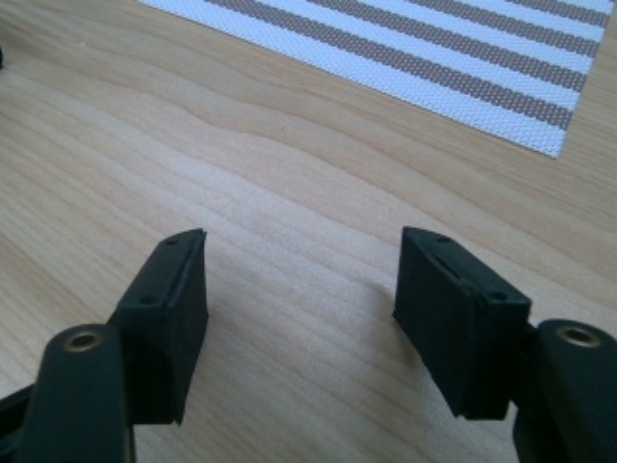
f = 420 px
How far off is pixel <168, 352> from whoever took this picture, in inches?
2.5 in

Find the distance between pixel <251, 344> and the camera. I need it in inches.
4.1 in

What distance is pixel <157, 236> from the camera at, in inches?
4.6 in

How far from the camera would you say pixel <336, 120> is, in inches?
5.8 in

the depth at pixel <498, 26>, in inches?
7.1 in

Pixel <168, 352> to pixel <612, 139>, how far, in inches?
6.3 in

What's the z-distance of pixel <195, 35> from the camera, in inches?
6.5 in

